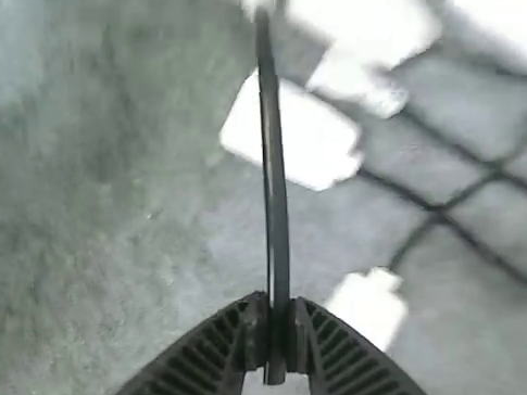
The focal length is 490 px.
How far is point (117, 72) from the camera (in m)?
0.21
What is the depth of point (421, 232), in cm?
24.0
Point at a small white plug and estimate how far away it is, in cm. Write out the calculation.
Position in the image: (365, 301)
Opposite edges: (344, 278), (401, 322)
Span in the image = √((401 - 344)² + (322 - 278)²) = 72 px
Actual span ≈ 3.7 cm
Distance = focal length · actual span / span in the image = 490 · 3.7 / 72 = 25.2 cm
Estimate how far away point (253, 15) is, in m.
0.22
